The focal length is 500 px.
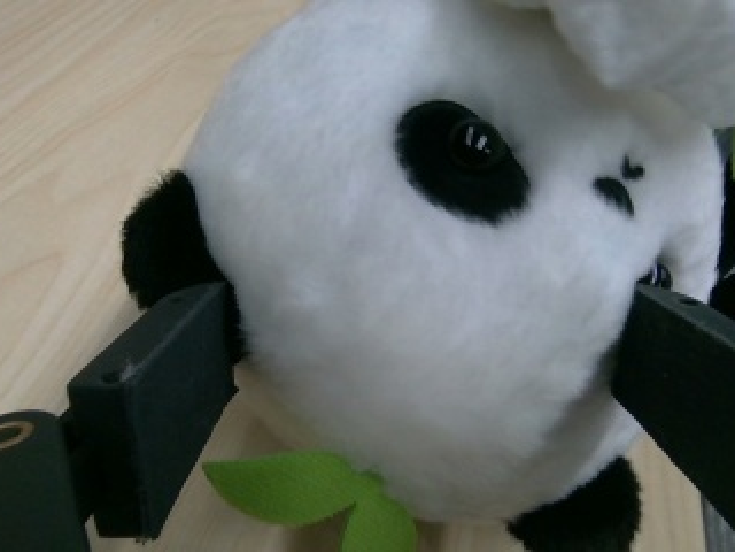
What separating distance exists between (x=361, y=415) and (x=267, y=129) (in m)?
0.058

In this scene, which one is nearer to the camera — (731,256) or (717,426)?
(717,426)

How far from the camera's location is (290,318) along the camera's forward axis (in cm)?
9.6

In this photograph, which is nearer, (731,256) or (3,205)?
(3,205)

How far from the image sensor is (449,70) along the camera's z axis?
9.3 centimetres

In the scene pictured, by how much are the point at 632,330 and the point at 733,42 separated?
1.85 inches

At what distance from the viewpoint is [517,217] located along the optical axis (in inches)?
3.56

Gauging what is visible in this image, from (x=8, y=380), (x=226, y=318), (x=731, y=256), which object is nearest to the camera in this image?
(x=226, y=318)

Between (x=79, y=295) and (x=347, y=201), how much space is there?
117mm

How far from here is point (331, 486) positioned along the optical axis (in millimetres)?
100

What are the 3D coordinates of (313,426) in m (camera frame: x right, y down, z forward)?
(-0.011, 0.031, 0.104)

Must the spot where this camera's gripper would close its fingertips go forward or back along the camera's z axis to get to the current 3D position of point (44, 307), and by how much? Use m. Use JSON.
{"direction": "forward", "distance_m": 0.045}

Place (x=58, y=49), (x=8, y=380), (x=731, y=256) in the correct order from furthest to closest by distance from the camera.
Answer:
(x=731, y=256), (x=58, y=49), (x=8, y=380)

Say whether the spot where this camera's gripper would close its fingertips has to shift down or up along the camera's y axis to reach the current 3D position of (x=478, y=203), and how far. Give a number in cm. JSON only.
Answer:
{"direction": "up", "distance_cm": 2.1}

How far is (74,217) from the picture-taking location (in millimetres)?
178

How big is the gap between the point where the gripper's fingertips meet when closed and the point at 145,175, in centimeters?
13.5

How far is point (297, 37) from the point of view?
99 mm

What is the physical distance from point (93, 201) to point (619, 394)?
180 millimetres

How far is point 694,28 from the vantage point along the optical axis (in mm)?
72

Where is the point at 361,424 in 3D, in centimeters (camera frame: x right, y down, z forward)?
(-0.1, 2.9, 9.8)

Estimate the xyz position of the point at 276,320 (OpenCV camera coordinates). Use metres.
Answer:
(-0.016, 0.008, 0.091)

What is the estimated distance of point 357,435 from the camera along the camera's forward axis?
100 millimetres

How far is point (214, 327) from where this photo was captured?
0.085 meters

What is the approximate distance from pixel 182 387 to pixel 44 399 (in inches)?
3.85

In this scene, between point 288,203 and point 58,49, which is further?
point 58,49

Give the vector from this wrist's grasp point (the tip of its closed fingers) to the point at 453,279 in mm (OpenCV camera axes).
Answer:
(3, -7, -24)

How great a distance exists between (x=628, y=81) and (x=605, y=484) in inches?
3.04
